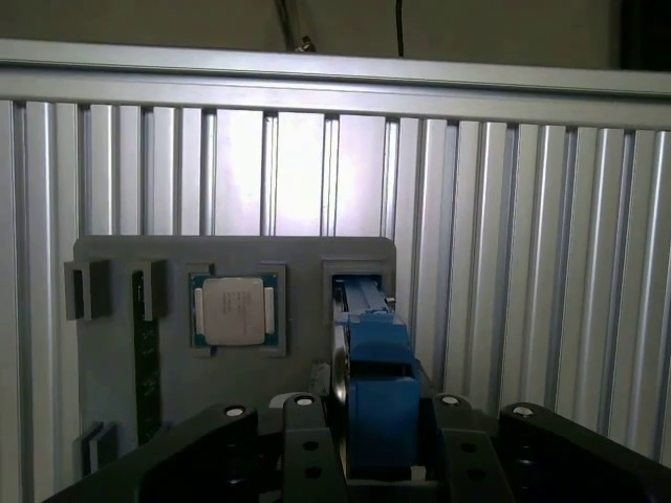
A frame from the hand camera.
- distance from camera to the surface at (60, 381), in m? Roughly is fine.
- Around 0.27 meters.
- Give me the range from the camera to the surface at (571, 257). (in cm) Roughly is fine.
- 28 centimeters, roughly.
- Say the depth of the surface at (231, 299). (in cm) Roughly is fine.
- It's about 25 centimeters away.
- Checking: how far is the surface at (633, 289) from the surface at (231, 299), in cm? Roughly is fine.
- Straight line: 27 centimeters.
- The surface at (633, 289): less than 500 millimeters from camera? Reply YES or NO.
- YES.
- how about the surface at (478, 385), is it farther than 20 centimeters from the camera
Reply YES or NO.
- YES.
